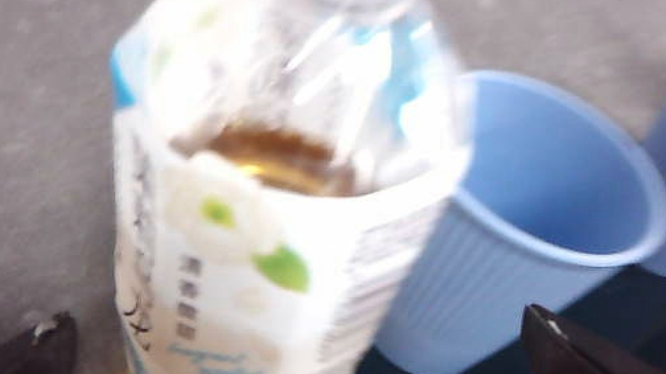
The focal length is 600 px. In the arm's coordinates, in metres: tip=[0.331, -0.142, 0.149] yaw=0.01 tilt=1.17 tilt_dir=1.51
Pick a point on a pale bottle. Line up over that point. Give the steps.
Pale bottle: at (267, 301)
Going straight down, the gripper lands at: (306, 325)
Error right in the image ~ -0.010 m
Error up in the image ~ -0.006 m, after correcting for the viewing angle (in raw pixels, the point is above the landing spot)
Image right, in the arm's axes = (cos(yaw), sin(yaw)) = (cos(0.01), sin(0.01)) = (1.000, 0.010)
Image up, in the arm's axes = (-sin(yaw), cos(yaw)) = (-0.010, 1.000)
Move = error right * image right + error up * image up = -0.010 * (1.000, 0.010) + (-0.006) * (-0.010, 1.000) = (-0.010, -0.006) m
Goal = tip + move = (0.331, -0.142) + (-0.010, -0.006) = (0.321, -0.148) m
Distance to move = sqrt((-0.010)**2 + (-0.006)**2) = 0.012 m
Already lined up (within 0.02 m)? 0.012 < 0.02, so yes
